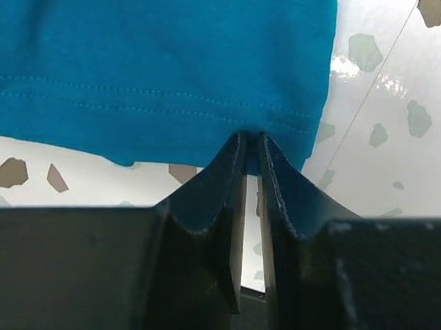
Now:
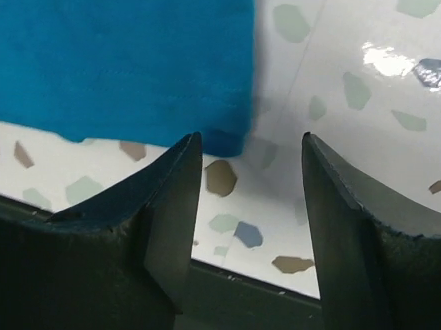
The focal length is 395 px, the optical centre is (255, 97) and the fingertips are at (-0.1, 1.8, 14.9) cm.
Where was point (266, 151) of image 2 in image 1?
[323, 176]
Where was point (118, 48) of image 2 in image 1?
[185, 69]
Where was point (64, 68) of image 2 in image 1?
[122, 88]
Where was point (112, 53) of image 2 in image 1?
[178, 74]
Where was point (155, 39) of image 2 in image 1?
[227, 61]
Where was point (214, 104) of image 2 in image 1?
[280, 128]
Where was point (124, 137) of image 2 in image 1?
[177, 161]
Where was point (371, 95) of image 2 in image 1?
[432, 123]
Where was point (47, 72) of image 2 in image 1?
[103, 92]
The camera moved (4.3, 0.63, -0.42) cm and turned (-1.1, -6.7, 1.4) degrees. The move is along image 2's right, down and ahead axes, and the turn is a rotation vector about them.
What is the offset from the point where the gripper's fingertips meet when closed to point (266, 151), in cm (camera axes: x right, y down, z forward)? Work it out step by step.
Match in image 1: (323, 176)
Lens distortion: small
Without the rotation = (323, 176) rotated by (1.1, 6.7, -1.4) degrees = (373, 168)
Parallax in x = 373 - 266 = 107 px
Pixels from centre = 373 - 255 = 118 px
Depth = (focal length · move right - pixels from centre · move ahead) / parallax = (395 · 4.3 - 118 · (-0.42)) / 107 = (1698.5 - (-49.56)) / 107 = 1748.06 / 107 = 16.3 cm
Right of the camera = (x - centre x) · depth / focal length = (266 - 255) · 16.3 / 395 = 0.5 cm
Down from the camera = (y - centre y) · depth / focal length = (151 - 97) · 16.3 / 395 = 2.2 cm
From the fingertips = (right, down, depth) - fingertips = (0.5, 2.2, 16.3) - (-0.1, 1.8, 14.9) = (0.6, 0.4, 1.4) cm
If I closed now, would that point be between the fingertips? maybe
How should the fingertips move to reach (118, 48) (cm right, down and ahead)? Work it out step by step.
Match in image 1: (185, 69)
Lens distortion: small
Without the rotation = (185, 69) rotated by (1.1, 6.7, -1.4) degrees = (231, 63)
Parallax in x = 231 - 118 = 113 px
Pixels from centre = 231 - 255 = -24 px
Depth = (focal length · move right - pixels from centre · move ahead) / parallax = (395 · 4.3 - (-24) · (-0.42)) / 113 = (1698.5 - 10.08) / 113 = 1688.42 / 113 = 14.9 cm
Right of the camera = (x - centre x) · depth / focal length = (118 - 255) · 14.9 / 395 = -5.2 cm
Down from the camera = (y - centre y) · depth / focal length = (48 - 97) · 14.9 / 395 = -1.8 cm
From the fingertips = (right, down, depth) - fingertips = (-5.2, -1.8, 14.9) - (-0.1, 1.8, 14.9) = (-5.1, -3.6, 0.0) cm
If I closed now, would that point be between the fingertips? no
